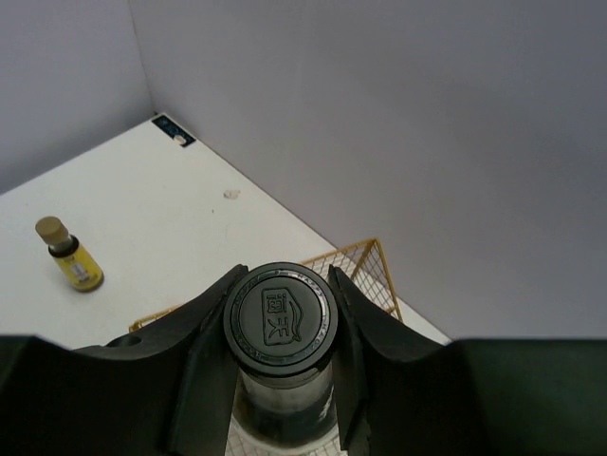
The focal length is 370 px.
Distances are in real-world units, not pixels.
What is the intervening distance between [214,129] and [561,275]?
61.2 centimetres

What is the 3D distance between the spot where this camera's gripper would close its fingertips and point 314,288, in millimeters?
49

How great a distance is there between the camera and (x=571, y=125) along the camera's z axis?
0.325 metres

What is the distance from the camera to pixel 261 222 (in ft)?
2.238

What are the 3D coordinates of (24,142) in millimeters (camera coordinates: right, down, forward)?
(-502, -164, 659)

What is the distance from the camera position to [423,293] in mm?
587

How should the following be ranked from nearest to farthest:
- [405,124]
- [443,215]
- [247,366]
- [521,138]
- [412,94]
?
1. [247,366]
2. [521,138]
3. [412,94]
4. [405,124]
5. [443,215]

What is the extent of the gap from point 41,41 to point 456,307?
771 mm

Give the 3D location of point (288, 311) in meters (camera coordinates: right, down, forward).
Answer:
(-0.004, 0.020, 0.097)

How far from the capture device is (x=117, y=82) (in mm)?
730

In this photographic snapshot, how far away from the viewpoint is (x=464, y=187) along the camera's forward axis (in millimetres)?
432

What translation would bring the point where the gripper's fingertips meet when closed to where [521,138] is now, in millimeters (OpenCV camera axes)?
(218, -109, 209)

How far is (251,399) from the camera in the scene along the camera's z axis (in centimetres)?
11.8

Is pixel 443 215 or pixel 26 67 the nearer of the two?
pixel 443 215

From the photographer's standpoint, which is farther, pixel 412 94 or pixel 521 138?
pixel 412 94

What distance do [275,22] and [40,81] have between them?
433mm

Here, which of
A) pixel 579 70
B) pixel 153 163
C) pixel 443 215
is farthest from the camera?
pixel 153 163

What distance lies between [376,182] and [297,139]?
5.75 inches

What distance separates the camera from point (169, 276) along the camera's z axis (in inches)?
23.54

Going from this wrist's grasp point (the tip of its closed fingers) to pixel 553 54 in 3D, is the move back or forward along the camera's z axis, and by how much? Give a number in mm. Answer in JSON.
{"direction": "forward", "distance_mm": 156}

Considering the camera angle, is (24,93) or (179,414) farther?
(24,93)

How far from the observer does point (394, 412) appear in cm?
5.5

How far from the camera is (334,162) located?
0.555m

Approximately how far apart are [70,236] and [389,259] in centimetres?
46.1

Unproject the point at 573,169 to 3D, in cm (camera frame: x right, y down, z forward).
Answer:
(25.2, -6.0, 34.3)

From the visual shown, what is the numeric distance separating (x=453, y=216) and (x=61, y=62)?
681 millimetres

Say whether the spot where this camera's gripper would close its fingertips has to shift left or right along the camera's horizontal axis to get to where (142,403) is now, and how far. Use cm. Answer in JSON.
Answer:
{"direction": "left", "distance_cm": 1.8}
